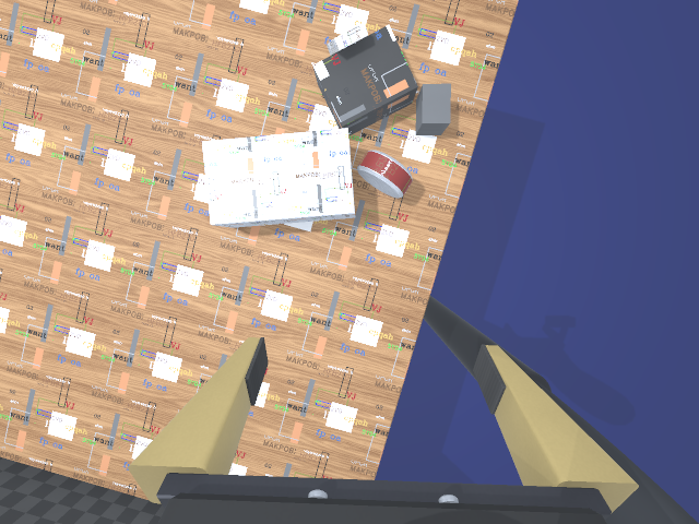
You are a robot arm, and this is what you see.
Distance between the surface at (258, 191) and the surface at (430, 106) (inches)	11.4in
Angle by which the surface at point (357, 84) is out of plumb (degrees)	90 degrees
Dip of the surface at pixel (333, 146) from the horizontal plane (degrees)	0 degrees
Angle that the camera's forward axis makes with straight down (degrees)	4 degrees
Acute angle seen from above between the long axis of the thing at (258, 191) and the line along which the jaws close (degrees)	6 degrees
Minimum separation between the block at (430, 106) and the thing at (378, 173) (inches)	3.0in
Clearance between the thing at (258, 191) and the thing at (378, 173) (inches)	0.3in
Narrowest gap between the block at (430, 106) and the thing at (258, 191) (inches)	4.4in
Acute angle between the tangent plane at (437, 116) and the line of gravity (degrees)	90 degrees
